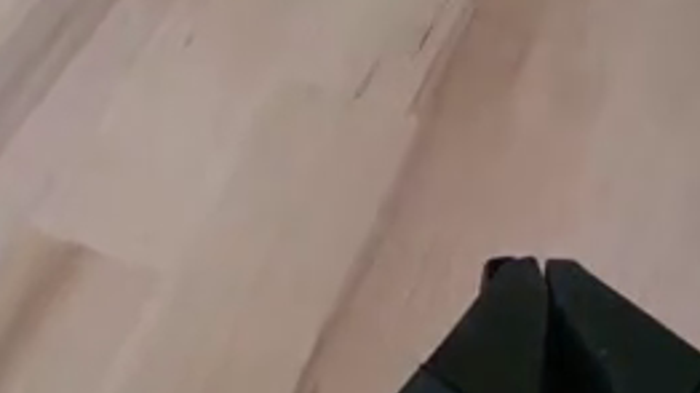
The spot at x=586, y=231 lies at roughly 21.3 centimetres from the camera.
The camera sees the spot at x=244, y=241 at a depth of 23.4 centimetres.
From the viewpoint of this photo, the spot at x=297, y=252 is 22.8 centimetres away.
